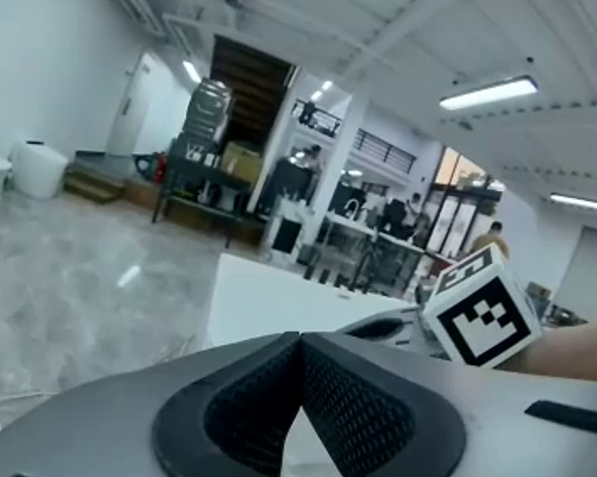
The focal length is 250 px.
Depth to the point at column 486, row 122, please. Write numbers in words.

two hundred eighty-seven centimetres

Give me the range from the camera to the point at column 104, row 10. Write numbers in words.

one hundred ninety-eight centimetres

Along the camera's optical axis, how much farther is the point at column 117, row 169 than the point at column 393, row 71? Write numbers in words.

forty-nine centimetres

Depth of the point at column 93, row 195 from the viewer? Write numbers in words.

two hundred sixty centimetres

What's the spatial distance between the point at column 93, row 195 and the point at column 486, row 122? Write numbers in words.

five hundred twenty-four centimetres

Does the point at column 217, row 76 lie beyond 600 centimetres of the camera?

no

